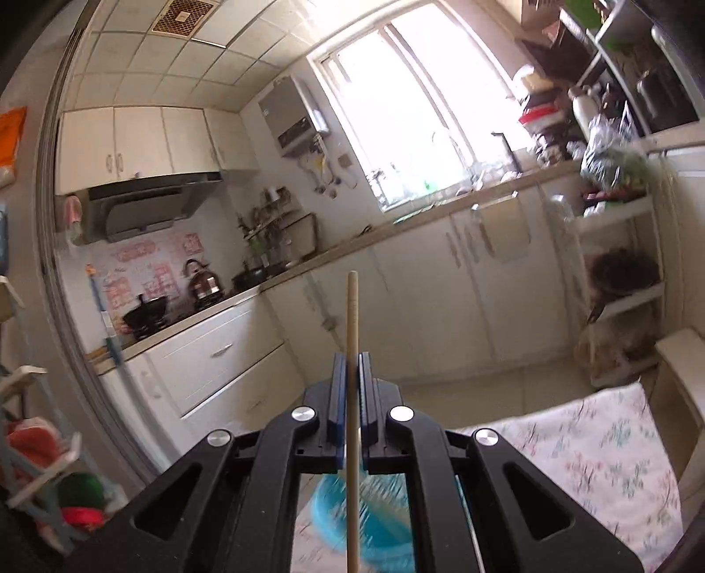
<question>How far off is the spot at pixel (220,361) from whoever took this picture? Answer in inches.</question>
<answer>Around 49.0 in.</answer>
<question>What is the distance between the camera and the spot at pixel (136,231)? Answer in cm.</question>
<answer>The camera is 139.2 cm from the spot at pixel (136,231).</answer>
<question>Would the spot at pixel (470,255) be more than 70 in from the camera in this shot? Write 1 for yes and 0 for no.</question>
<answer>0</answer>
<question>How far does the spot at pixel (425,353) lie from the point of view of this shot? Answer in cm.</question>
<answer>I'd say 125.6 cm.</answer>
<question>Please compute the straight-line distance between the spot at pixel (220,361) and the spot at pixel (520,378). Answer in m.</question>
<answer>I get 1.439 m.</answer>
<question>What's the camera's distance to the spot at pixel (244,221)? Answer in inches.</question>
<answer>Approximately 80.3 in.</answer>
